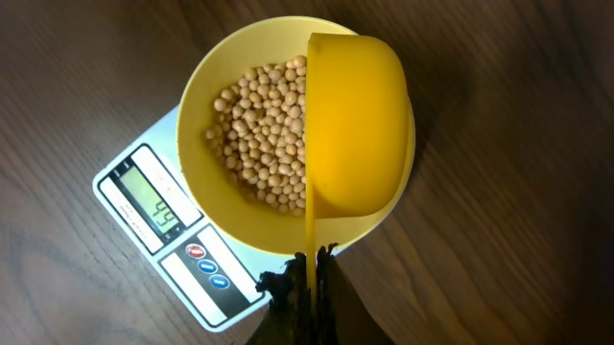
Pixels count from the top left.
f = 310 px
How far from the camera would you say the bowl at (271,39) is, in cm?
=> 16 centimeters
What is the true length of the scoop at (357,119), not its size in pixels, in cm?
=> 6 centimeters
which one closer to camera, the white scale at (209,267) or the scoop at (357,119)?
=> the scoop
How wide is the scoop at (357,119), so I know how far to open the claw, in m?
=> 0.03 meters
